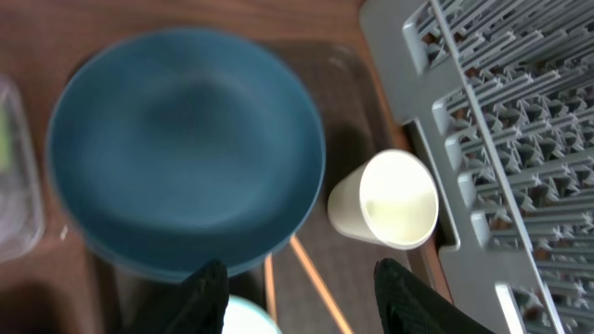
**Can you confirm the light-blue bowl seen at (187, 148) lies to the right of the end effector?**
no

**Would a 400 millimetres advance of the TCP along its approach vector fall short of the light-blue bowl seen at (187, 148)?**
no

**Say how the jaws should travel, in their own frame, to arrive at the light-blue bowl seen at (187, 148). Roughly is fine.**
Left by 10 centimetres, down by 3 centimetres and forward by 18 centimetres.

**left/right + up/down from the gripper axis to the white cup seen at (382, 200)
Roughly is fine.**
Right by 8 centimetres and down by 8 centimetres.

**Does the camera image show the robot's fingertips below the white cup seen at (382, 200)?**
Yes.

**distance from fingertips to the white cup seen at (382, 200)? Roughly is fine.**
Approximately 20 centimetres.

